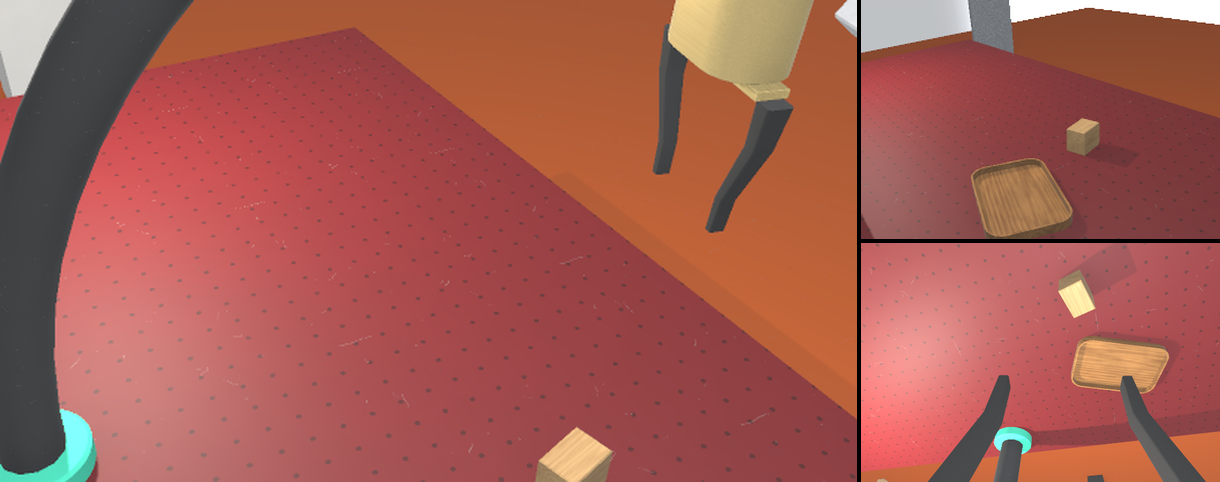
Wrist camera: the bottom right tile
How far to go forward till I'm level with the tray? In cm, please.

25.5 centimeters

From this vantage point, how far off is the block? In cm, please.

33.8 centimeters

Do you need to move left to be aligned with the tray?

Nope

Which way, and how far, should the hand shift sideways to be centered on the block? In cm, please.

Right 1.9 centimeters

